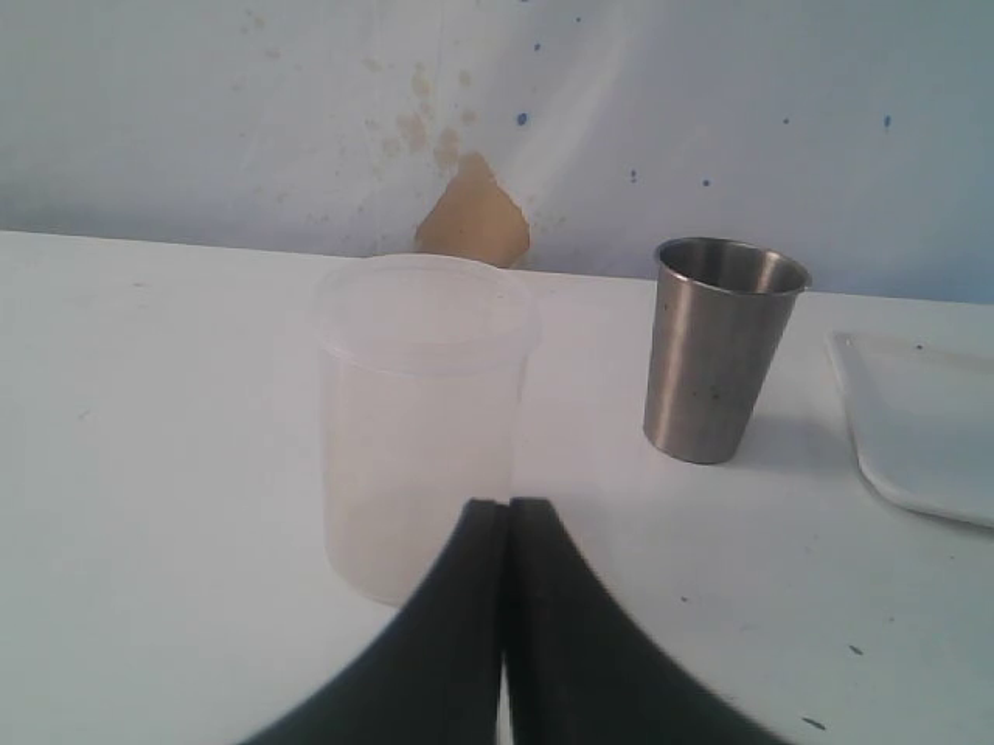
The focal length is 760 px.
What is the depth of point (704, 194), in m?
0.763
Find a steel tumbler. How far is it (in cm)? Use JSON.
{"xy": [721, 349], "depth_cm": 42.5}
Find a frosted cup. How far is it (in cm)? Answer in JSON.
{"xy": [423, 419], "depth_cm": 29.1}
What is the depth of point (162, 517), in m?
0.395
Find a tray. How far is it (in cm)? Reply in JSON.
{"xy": [924, 436], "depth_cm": 51.4}
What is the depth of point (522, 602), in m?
0.091
